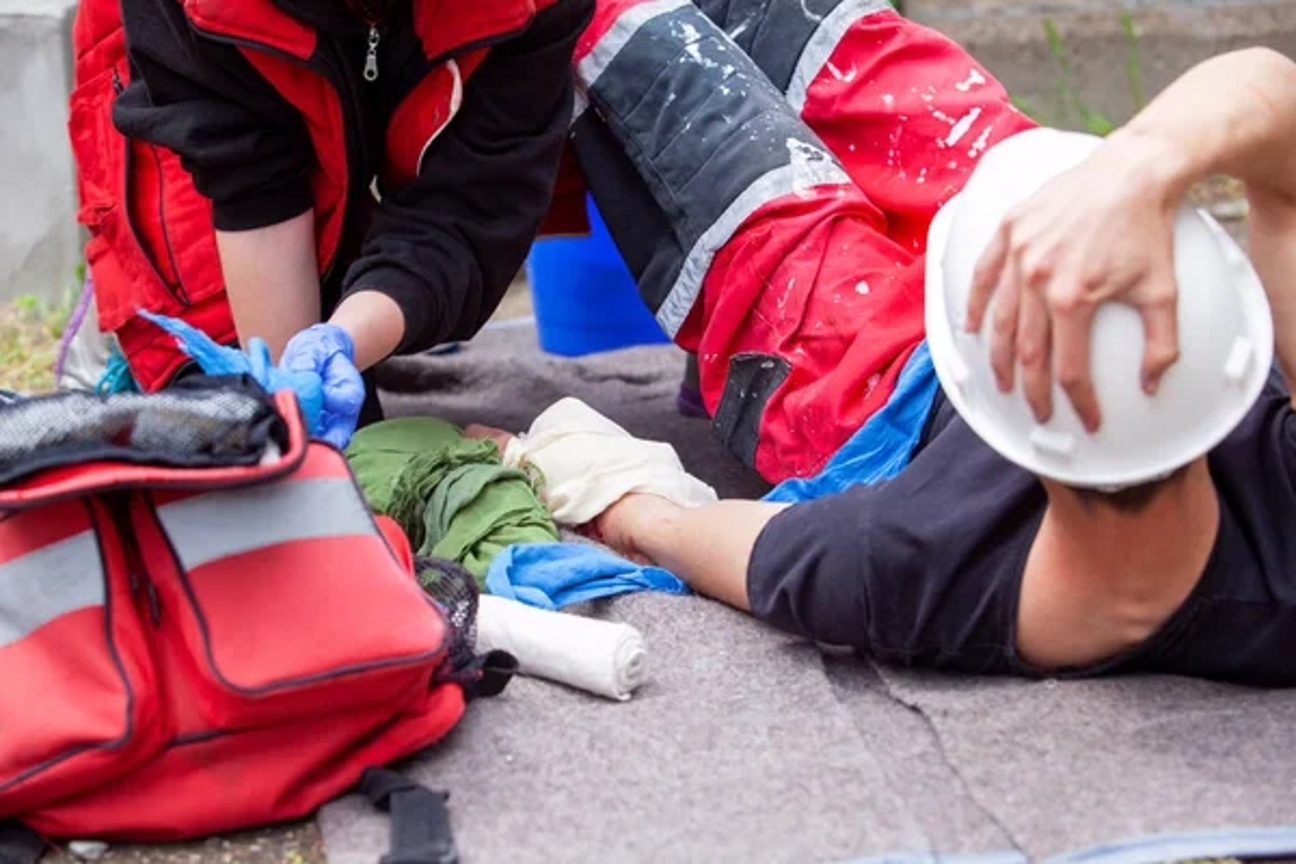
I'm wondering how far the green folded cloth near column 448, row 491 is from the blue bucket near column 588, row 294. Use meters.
0.76 m

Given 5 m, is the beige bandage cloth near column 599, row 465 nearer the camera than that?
Yes

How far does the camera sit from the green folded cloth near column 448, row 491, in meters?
2.12 m

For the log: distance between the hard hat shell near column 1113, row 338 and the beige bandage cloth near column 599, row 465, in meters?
0.67 m

